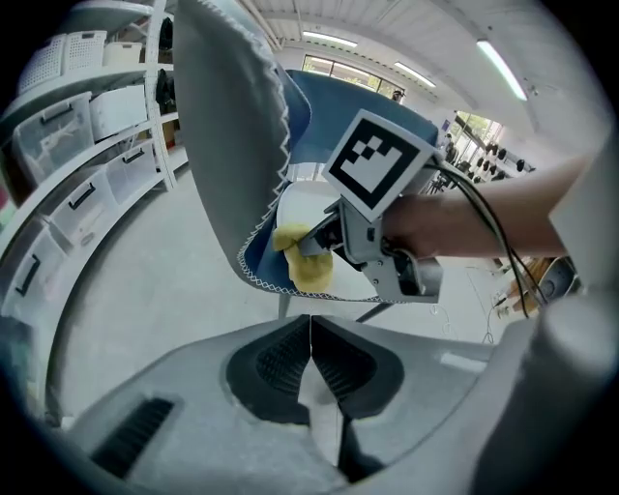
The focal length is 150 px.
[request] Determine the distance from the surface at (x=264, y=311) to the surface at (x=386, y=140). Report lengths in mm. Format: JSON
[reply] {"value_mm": 813}
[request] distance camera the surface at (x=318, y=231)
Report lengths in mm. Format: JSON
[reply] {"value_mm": 158}
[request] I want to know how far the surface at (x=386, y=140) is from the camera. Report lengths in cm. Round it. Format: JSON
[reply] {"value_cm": 9}
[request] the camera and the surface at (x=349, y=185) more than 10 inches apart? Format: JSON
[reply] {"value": false}
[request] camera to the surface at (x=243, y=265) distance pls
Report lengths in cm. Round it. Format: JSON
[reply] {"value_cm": 20}
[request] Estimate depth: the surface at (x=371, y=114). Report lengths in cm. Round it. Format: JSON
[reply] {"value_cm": 10}
